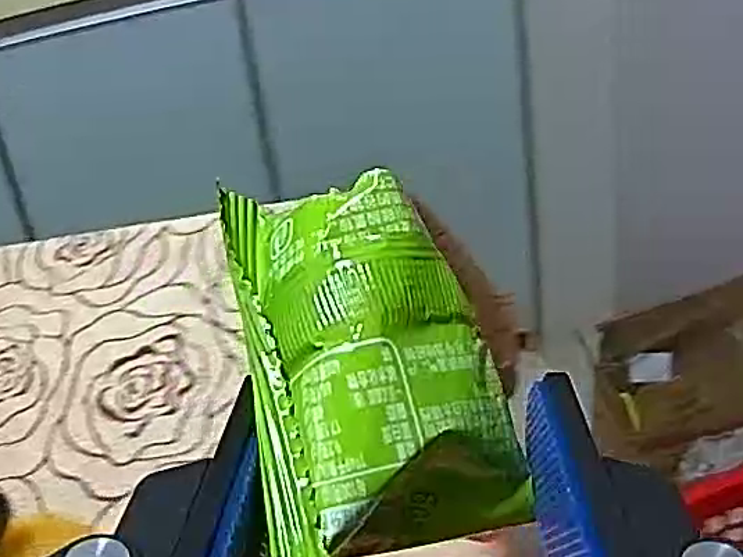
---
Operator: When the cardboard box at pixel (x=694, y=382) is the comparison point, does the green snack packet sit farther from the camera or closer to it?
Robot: Closer.
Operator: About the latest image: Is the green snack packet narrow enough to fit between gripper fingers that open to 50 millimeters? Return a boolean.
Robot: True
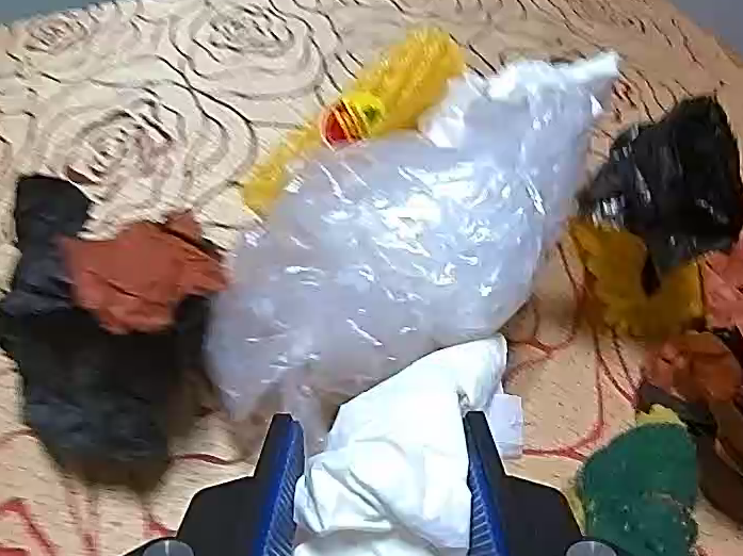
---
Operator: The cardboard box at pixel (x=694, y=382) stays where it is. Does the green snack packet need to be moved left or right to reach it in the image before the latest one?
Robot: Right.
